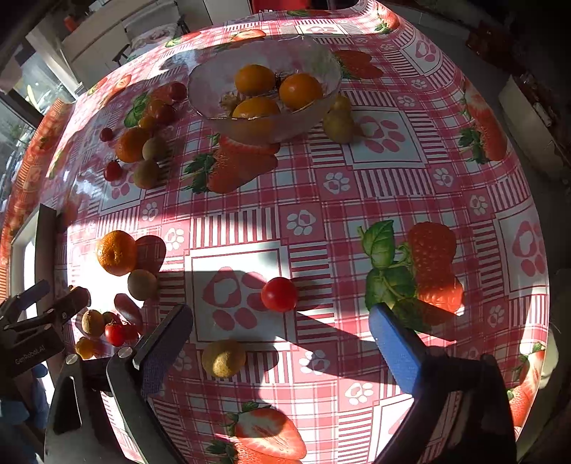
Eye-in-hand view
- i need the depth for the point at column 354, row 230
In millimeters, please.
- 143 mm
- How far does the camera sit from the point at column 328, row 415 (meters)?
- 0.115 m
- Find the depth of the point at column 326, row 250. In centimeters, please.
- 14.2 cm
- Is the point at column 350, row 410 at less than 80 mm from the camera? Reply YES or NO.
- NO
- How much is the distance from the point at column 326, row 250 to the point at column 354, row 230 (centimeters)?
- 2.4 cm
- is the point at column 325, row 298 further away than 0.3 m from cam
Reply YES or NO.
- NO
